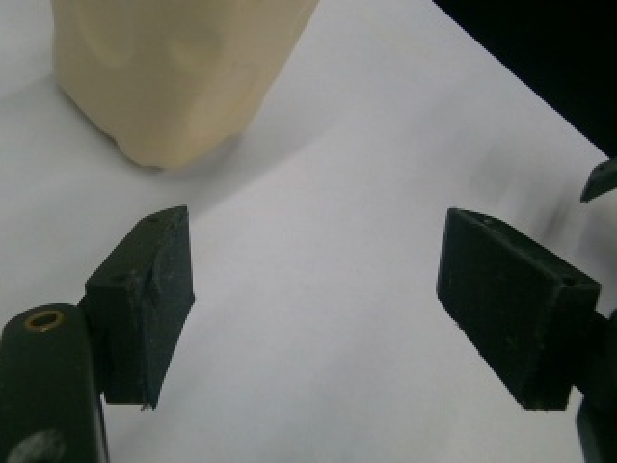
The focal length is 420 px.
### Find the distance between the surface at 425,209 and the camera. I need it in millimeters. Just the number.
283

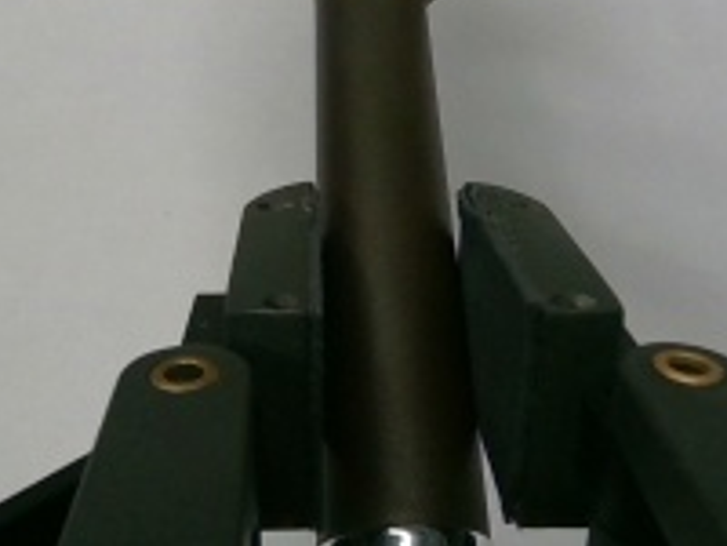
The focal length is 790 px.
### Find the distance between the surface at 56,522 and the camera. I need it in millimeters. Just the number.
68

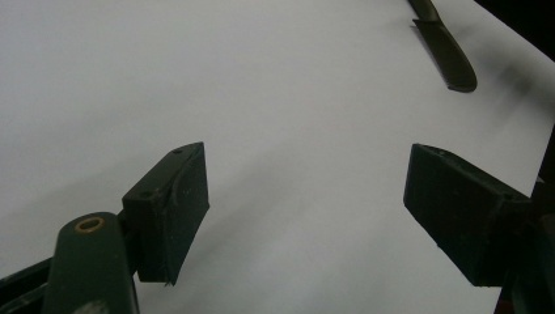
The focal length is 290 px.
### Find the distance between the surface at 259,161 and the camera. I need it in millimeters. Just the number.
174

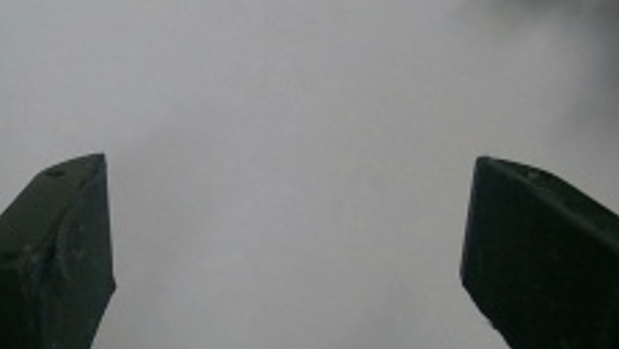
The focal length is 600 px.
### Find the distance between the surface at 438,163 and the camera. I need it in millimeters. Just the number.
239

